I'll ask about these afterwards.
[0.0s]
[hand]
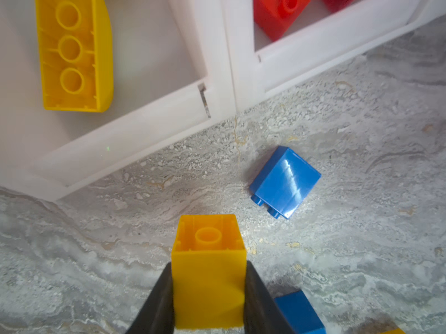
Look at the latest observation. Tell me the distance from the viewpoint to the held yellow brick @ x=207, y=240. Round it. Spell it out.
Three inches
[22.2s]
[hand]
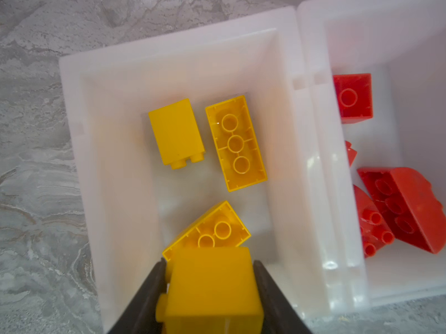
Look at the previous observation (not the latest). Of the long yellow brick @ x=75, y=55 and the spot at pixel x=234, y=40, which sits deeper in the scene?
The long yellow brick @ x=75, y=55
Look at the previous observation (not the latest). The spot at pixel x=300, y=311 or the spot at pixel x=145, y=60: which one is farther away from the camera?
The spot at pixel x=300, y=311
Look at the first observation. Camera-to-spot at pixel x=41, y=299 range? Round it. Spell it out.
Six inches
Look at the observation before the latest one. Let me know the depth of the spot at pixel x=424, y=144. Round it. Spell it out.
Six inches
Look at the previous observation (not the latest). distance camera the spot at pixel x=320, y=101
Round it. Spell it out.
Six inches
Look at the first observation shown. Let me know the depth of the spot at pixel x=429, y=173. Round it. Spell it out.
Six inches
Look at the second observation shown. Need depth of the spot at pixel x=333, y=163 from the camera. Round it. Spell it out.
Four inches
